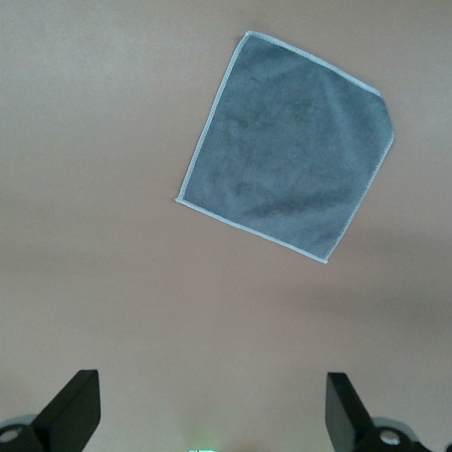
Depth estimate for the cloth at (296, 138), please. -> Roughly 51.2 cm.
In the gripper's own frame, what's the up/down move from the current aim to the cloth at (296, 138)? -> Roughly 15.3 cm up.
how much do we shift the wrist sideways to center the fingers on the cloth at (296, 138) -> 8.6 cm to the right.
